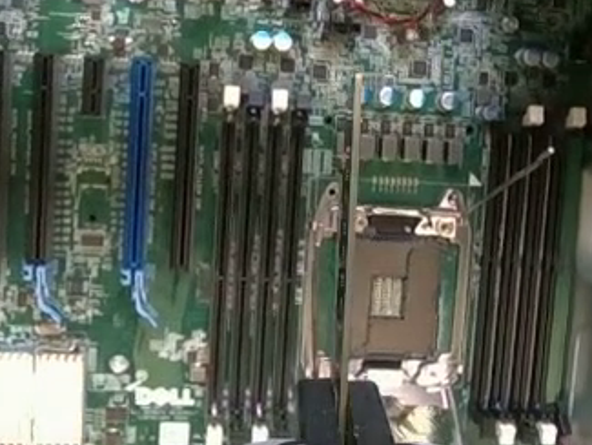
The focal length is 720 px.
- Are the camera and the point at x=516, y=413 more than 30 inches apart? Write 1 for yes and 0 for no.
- 0
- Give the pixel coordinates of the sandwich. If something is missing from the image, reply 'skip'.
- skip
